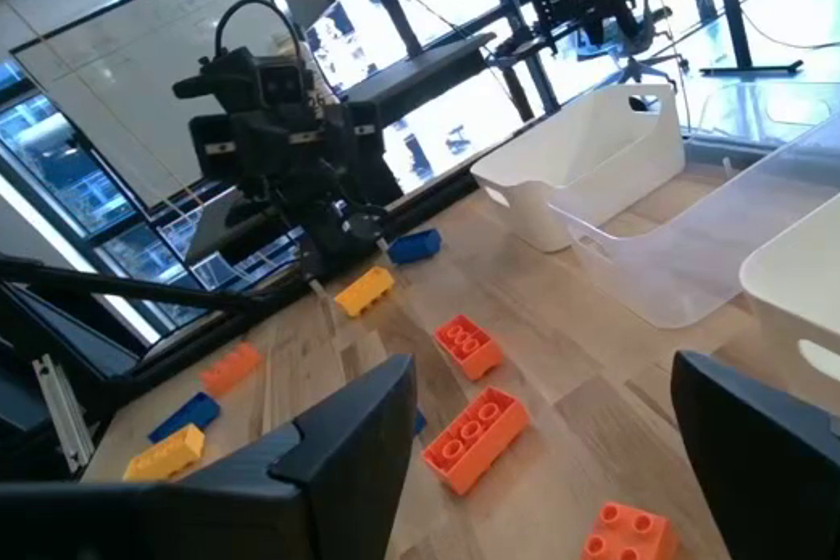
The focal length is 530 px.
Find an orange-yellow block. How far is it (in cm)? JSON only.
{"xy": [631, 541], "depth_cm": 22.8}
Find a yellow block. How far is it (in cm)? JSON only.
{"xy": [358, 296], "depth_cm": 59.7}
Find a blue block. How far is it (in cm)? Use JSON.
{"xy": [416, 247], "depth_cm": 64.2}
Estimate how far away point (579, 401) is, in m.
0.340
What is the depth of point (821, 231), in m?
0.252
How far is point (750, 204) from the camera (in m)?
0.320
